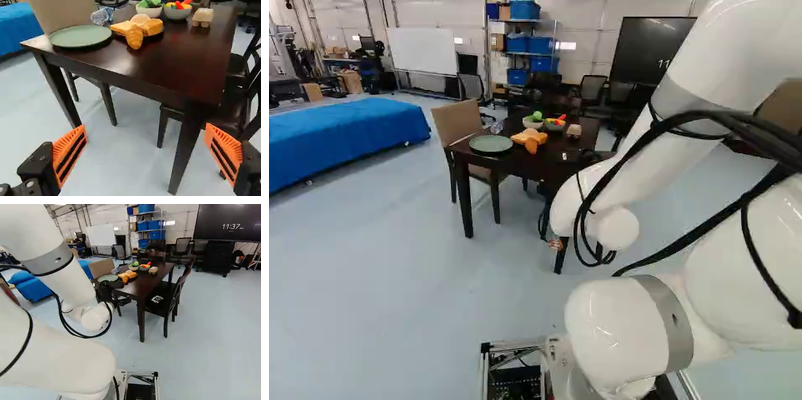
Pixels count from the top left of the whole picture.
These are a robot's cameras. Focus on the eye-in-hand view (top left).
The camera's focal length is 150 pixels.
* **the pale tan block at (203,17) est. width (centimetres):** 9.4
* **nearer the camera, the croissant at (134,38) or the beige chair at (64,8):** croissant
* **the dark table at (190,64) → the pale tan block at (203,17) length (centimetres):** 40.6
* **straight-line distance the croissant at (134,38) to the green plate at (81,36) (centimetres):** 26.8
